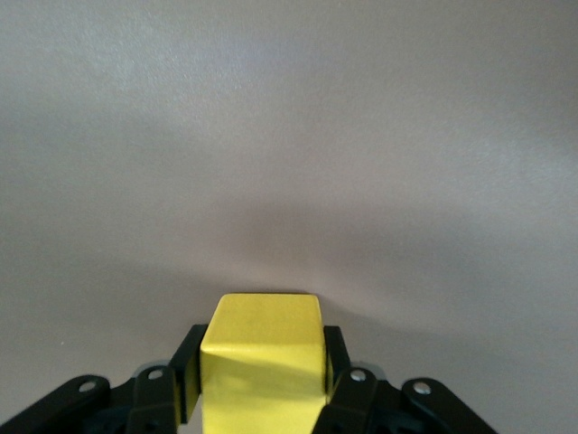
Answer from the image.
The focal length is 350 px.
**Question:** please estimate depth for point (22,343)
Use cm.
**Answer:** About 19.2 cm.

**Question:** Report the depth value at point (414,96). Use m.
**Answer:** About 0.164 m from the camera.

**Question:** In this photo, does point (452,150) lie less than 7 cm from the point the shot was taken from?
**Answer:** no

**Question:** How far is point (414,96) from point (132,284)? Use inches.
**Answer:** About 6.7 in, straight-line.

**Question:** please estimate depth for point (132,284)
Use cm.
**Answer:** 18.5 cm or so.

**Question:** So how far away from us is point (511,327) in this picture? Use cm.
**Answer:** 18.9 cm.

